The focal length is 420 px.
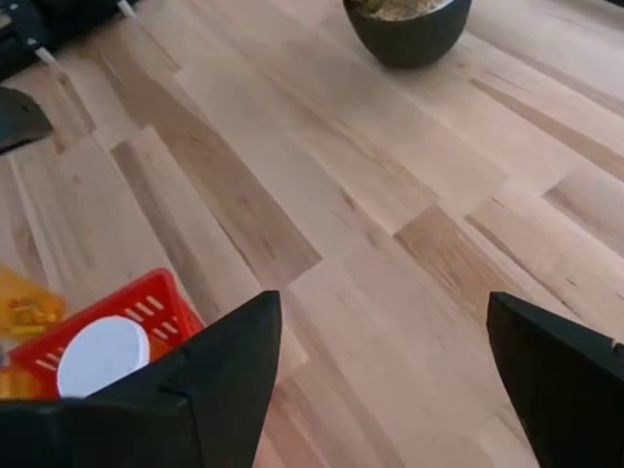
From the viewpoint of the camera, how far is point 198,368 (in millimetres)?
68

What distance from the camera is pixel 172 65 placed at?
1.467 ft

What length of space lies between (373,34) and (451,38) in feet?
0.205

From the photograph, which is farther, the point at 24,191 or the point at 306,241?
the point at 24,191

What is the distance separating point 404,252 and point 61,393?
198mm

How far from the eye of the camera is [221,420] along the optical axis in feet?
0.233

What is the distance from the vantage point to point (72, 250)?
0.354 metres

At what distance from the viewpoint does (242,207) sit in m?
0.326

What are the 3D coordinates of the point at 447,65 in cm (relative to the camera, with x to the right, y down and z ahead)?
(11.3, -14.0, 34.0)

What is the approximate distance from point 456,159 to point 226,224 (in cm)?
17.5

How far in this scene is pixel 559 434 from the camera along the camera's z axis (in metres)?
0.072

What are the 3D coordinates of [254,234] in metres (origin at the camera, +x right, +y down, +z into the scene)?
(-0.041, 0.000, 0.310)

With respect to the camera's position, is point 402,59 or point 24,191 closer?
point 402,59

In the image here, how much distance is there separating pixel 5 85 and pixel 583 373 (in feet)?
2.075

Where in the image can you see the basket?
(172, 311)

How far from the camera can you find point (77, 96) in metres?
0.466

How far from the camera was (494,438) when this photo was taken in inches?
8.03
